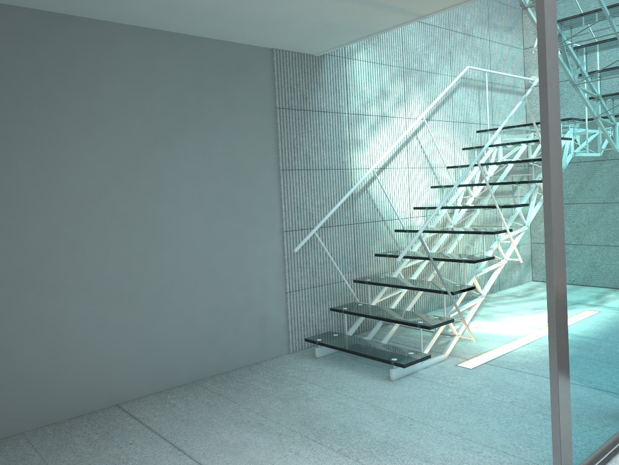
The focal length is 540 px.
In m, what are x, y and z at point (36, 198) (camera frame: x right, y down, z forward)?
(-1.31, -0.07, 2.57)

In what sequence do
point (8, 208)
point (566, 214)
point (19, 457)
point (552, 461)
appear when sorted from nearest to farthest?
point (566, 214)
point (552, 461)
point (19, 457)
point (8, 208)

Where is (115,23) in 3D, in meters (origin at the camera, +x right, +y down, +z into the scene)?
(-1.02, -1.00, 2.82)

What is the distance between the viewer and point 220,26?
299 cm

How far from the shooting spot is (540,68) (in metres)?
1.73

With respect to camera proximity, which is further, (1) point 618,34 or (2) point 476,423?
(2) point 476,423

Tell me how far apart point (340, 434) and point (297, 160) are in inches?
72.8

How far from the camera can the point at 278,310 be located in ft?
11.5

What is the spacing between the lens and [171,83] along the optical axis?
3.03 m

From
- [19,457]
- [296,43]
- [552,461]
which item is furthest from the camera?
[296,43]

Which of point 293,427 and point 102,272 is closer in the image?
point 293,427

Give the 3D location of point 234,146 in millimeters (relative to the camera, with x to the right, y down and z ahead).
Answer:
(-462, -415, 3292)

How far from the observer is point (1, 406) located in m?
2.47

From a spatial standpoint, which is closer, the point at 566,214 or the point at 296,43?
the point at 566,214

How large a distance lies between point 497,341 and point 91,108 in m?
2.86

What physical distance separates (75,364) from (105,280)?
0.43m

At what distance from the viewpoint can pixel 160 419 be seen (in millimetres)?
2583

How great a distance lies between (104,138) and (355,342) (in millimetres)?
1875

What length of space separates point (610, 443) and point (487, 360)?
1149mm

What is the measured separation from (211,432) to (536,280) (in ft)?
14.1

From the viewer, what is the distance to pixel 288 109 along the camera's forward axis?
3569mm

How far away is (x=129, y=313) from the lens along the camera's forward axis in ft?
9.38

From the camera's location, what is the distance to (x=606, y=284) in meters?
2.05
